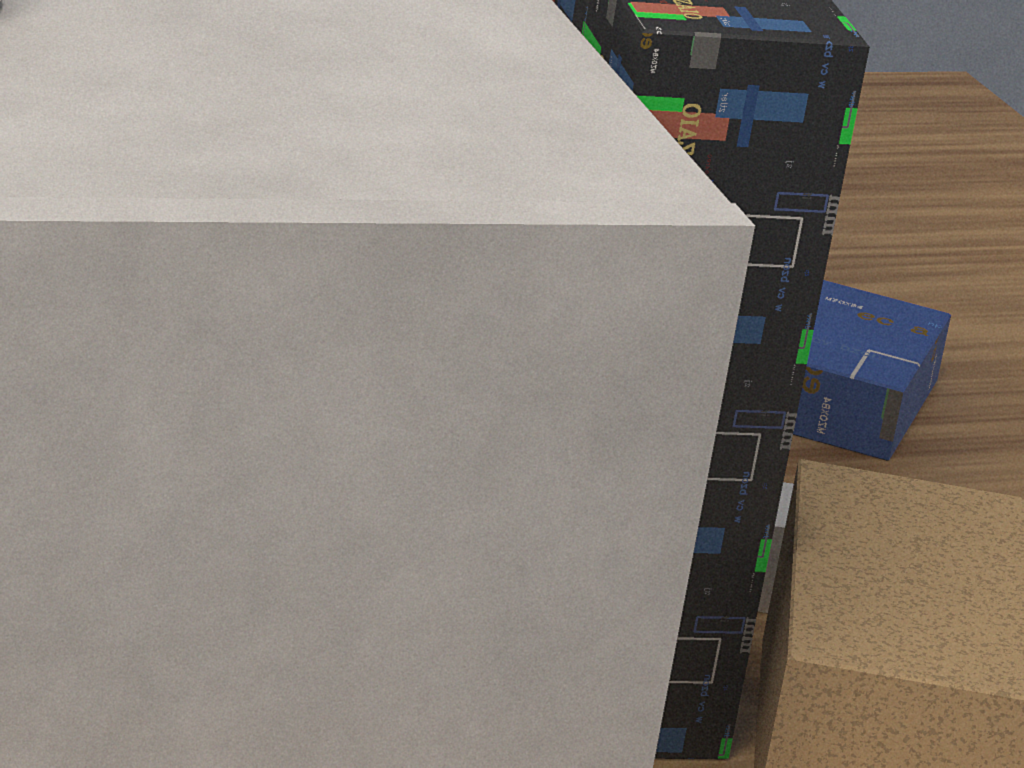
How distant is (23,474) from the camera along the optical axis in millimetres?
805

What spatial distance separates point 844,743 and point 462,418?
18.6 centimetres

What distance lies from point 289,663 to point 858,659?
0.592 feet

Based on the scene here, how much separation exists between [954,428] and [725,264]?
0.424 m

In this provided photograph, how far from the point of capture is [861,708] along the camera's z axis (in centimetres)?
96.2

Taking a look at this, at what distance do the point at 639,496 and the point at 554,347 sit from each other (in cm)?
4.7

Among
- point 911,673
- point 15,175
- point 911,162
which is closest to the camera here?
point 15,175

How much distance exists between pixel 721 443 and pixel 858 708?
0.259 ft

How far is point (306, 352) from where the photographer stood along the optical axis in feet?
2.669

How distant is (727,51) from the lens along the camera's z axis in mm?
929

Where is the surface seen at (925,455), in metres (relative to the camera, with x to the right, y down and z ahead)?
(0.137, 0.024, 1.224)

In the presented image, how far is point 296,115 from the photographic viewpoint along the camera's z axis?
33.71 inches

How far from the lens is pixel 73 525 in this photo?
81.5 centimetres

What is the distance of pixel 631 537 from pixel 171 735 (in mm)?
116

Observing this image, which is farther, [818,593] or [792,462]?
[792,462]

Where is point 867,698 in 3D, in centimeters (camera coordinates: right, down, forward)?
(9.2, 8.2, 96.0)

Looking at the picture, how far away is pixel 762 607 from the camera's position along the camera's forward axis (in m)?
1.107

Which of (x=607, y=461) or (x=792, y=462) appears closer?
(x=607, y=461)

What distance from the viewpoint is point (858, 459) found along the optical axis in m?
1.214

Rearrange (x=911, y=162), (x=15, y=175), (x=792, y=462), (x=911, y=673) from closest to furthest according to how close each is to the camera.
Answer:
(x=15, y=175)
(x=911, y=673)
(x=792, y=462)
(x=911, y=162)

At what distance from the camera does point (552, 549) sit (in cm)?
85.8

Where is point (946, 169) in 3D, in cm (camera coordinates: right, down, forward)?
(17.2, -8.5, 146.7)
